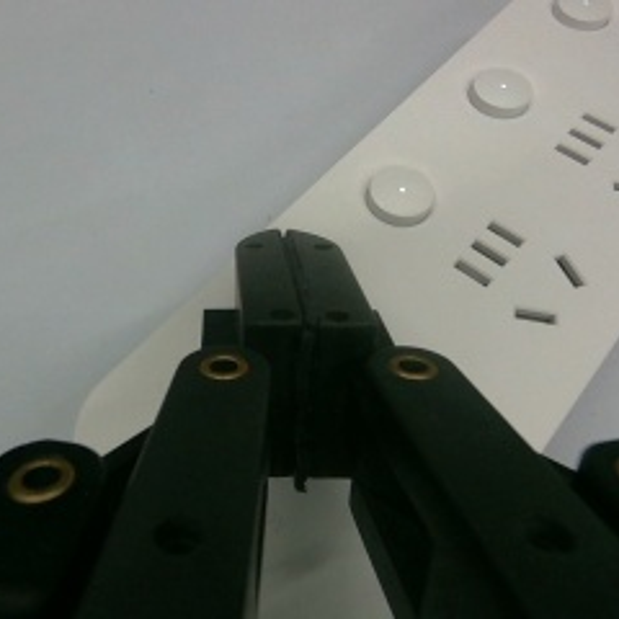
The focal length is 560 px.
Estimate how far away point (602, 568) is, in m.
0.046
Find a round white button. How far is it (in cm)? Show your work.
Position in the image: (401, 194)
Endpoints: (367, 196), (434, 196)
Apparent size = 434 - 367 = 67 px
Real size ≈ 1.5 cm
Distance = focal length * real size / apparent size = 560 * 1.5 / 67 = 12.5 cm
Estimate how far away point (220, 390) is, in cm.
7.0
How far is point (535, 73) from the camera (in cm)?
14.1
